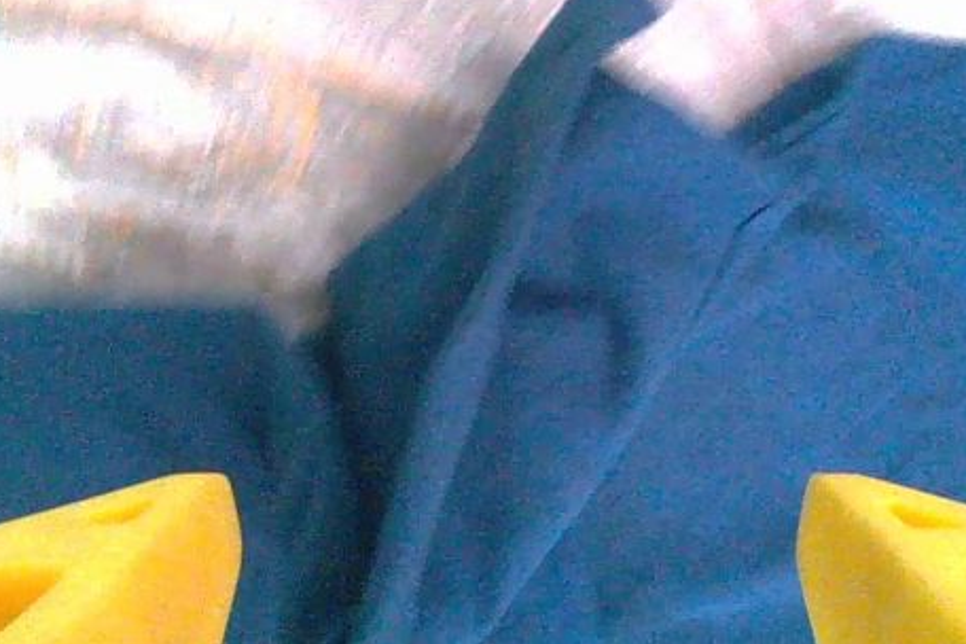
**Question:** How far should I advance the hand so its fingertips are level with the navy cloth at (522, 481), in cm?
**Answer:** 7.9

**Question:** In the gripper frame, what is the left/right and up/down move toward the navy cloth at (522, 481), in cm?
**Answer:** right by 0.2 and down by 7.0

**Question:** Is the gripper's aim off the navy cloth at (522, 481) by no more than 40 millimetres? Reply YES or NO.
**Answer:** NO

